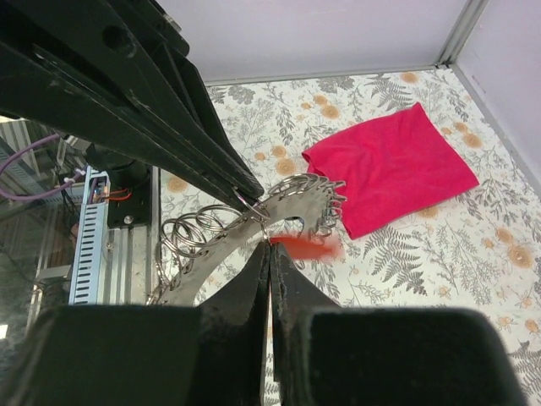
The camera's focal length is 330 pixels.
- the spot at pixel column 299, row 79 z-depth (cm): 75.9
- depth of the spot at pixel column 233, row 19 (cm): 69.0
- greater camera distance (the spot at pixel column 392, row 110, the spot at pixel column 345, row 292): spot at pixel column 392, row 110
- camera range to the spot at pixel column 227, row 32 (cm): 71.3
- the spot at pixel column 308, row 22 depth (from camera) (cm): 72.2
